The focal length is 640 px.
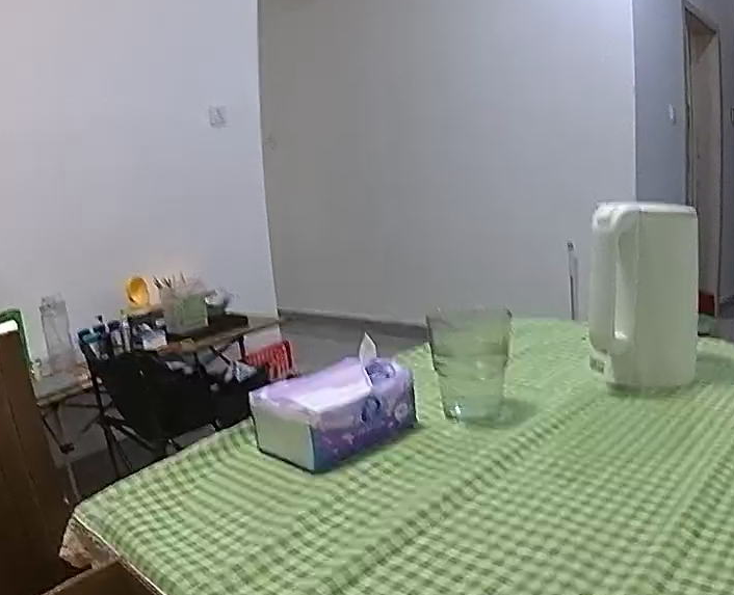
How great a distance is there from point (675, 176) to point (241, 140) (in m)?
2.287

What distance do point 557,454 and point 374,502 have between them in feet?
0.570

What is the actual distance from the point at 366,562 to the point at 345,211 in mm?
3751

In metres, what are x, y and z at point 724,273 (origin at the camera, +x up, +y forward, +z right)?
(0.279, 4.183, 2.571)

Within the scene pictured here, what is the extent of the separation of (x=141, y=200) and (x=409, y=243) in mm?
1693

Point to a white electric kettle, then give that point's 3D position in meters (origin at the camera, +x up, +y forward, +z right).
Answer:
(641, 296), at (0.009, 0.674, 0.305)

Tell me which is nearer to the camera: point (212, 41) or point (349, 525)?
point (349, 525)

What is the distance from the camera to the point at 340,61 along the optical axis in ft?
12.906

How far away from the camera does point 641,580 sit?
0.340m

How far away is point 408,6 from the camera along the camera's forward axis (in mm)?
3552

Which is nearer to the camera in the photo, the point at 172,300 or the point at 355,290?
the point at 172,300

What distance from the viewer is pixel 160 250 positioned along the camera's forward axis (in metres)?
2.695

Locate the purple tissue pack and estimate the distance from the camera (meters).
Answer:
(335, 412), 0.567 meters

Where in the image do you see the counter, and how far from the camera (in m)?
(707, 537), 0.380 m

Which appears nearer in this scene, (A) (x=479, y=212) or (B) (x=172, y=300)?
(B) (x=172, y=300)

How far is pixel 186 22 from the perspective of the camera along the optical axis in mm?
2668

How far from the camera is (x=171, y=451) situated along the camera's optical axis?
1.799 meters

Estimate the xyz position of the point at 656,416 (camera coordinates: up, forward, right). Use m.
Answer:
(-0.116, 0.600, 0.296)

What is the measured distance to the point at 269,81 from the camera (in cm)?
436.8

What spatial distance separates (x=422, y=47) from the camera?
3523mm
